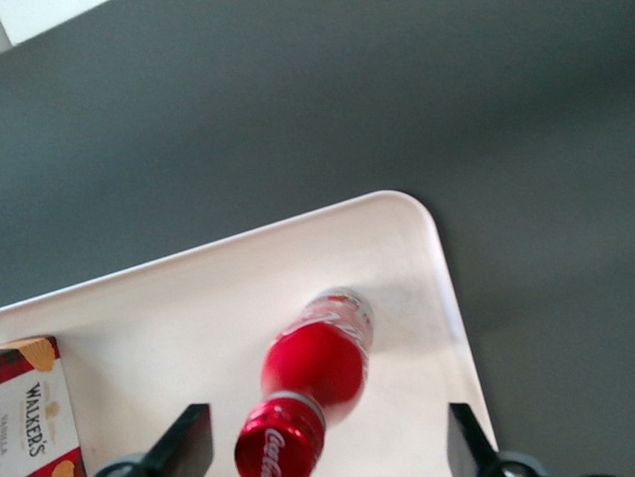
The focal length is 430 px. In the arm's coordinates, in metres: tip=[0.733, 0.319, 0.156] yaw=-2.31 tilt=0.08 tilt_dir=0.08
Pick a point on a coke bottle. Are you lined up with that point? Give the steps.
Coke bottle: at (309, 387)
Going straight down, the gripper lands at: (324, 414)
Gap right in the image ≈ -0.008 m
Gap up in the image ≈ 0.004 m
Image right, in the arm's axes = (cos(yaw), sin(yaw)) = (cos(-2.31), sin(-2.31)) = (-0.674, -0.739)
Image up, in the arm's axes = (-sin(yaw), cos(yaw)) = (0.739, -0.674)
Move = gap right × image right + gap up × image up = -0.008 × (-0.674, -0.739) + 0.004 × (0.739, -0.674) = (0.008, 0.003) m
New position = tip + move = (0.733, 0.319) + (0.008, 0.003) = (0.741, 0.322) m
Length of the move = √(0.008² + 0.003²) = 0.009 m
Lined up (within 0.02 m)? 0.009 < 0.02, so yes
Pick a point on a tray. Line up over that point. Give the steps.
Tray: at (190, 321)
Going straight down, the gripper lands at: (324, 414)
Gap right in the image ≈ -0.122 m
Gap up in the image ≈ 0.000 m
Image right, in the arm's axes = (cos(yaw), sin(yaw)) = (cos(-2.31), sin(-2.31)) = (-0.674, -0.739)
Image up, in the arm's axes = (-sin(yaw), cos(yaw)) = (0.739, -0.674)
Move = gap right × image right + gap up × image up = -0.122 × (-0.674, -0.739) + 0.000 × (0.739, -0.674) = (0.082, 0.090) m
New position = tip + move = (0.733, 0.319) + (0.082, 0.090) = (0.815, 0.409) m
Length of the move = √(0.082² + 0.090²) = 0.122 m
Lined up before the move (within 0.02 m)? 0.122 ≥ 0.02, so no
